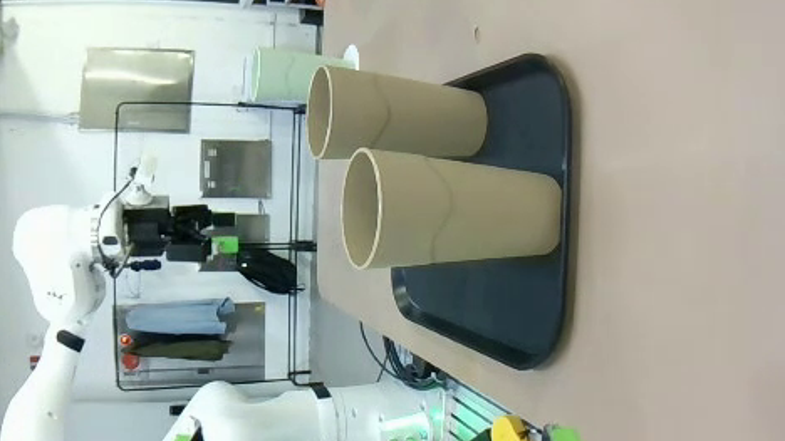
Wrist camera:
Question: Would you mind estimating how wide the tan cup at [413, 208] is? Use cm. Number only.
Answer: 7.2

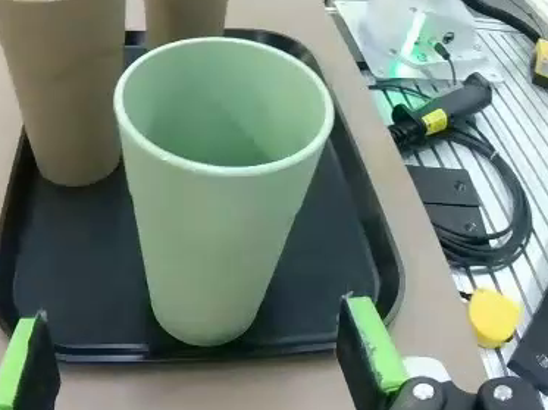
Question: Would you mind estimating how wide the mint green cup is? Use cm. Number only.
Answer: 7.4

